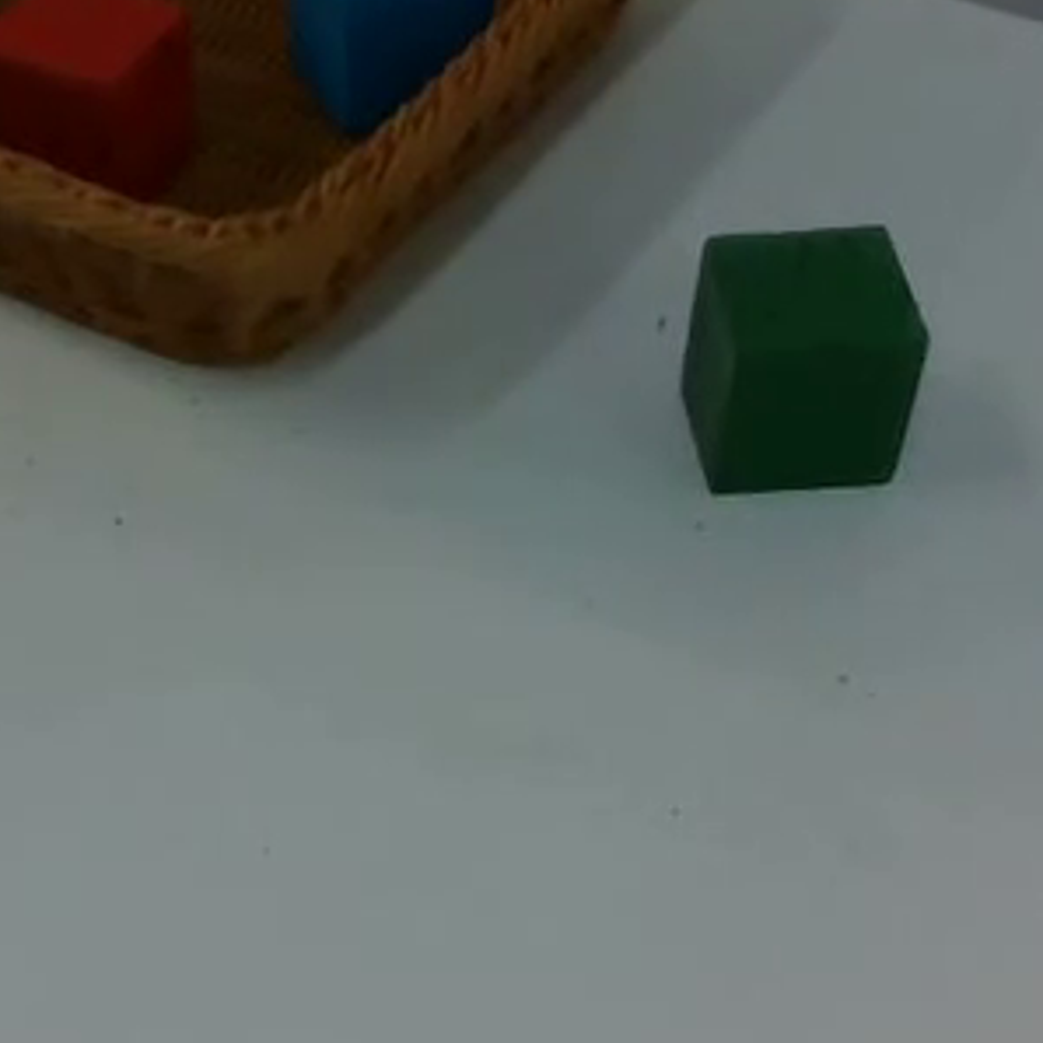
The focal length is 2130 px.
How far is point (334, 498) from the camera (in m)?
0.584
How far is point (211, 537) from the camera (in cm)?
57.5
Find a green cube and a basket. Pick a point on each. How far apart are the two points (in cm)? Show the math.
Green cube: at (803, 358), depth ≈ 54.2 cm
Basket: at (285, 211), depth ≈ 55.8 cm
Difference across the image ≈ 13.7 cm
Depth difference = 55.8 - 54.2 = 1.6 cm
Distance = √(difference across the image² + depth difference²) = √(13.7² + 1.6²) = 13.8 cm
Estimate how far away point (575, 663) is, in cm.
53.9
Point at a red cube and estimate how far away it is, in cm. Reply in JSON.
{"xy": [82, 71], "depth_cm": 61.6}
